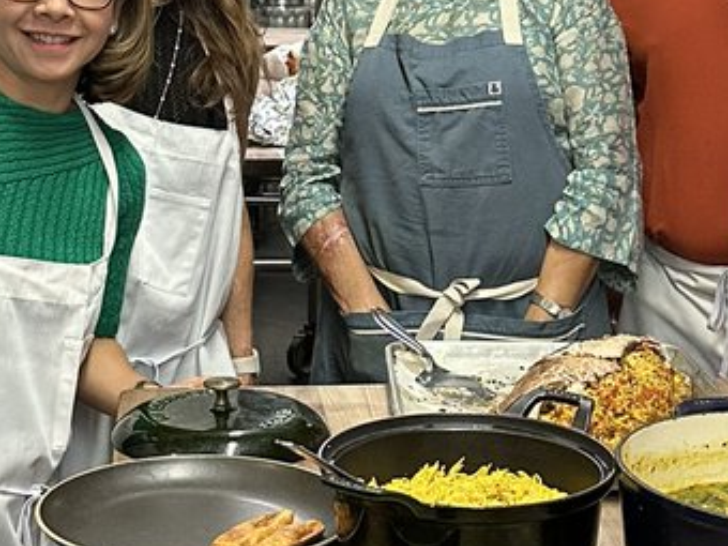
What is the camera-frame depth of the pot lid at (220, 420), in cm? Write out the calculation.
Edges: (115, 428), (327, 428)
True span across the view ≈ 25.2 cm
Apparent span = 327 - 115 = 212 px
Focal length ≈ 1620 px
Distance = focal length × true span / apparent span = 1620 × 25.2 / 212 = 192.6 cm
